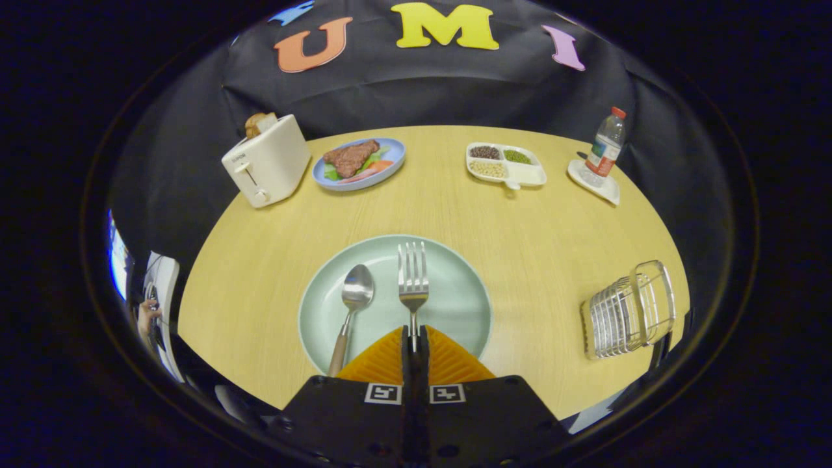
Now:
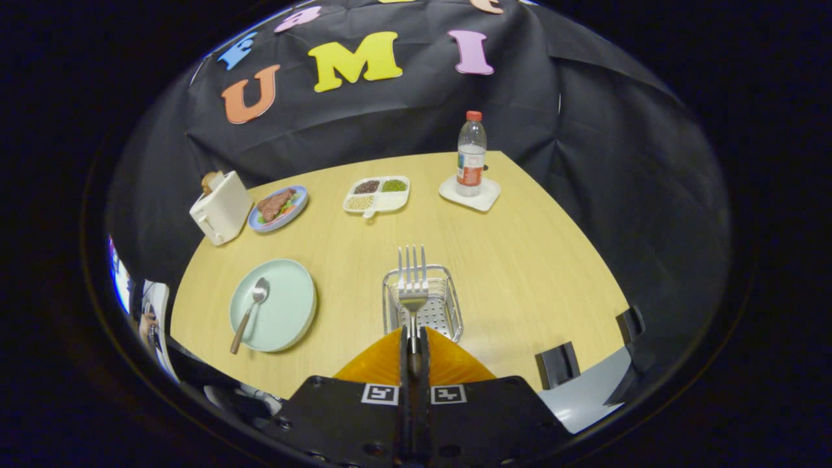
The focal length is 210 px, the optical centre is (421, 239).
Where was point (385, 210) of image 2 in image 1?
[526, 183]
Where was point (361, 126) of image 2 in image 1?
[450, 89]
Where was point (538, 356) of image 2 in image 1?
[654, 343]
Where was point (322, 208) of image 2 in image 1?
[427, 169]
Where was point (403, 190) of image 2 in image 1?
[534, 165]
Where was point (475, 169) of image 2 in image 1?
[611, 161]
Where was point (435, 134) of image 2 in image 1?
[525, 113]
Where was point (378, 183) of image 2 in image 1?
[497, 151]
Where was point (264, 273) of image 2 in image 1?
[359, 254]
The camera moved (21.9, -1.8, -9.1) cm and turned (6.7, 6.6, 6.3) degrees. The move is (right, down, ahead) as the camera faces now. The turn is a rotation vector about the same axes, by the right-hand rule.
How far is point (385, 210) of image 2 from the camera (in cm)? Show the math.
Same point in image 1: (526, 183)
Lens distortion: too large to triangulate
Estimated depth ≈ 45.5 cm
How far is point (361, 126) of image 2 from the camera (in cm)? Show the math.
Same point in image 1: (450, 89)
Lens distortion: too large to triangulate
Estimated depth ≈ 71.0 cm
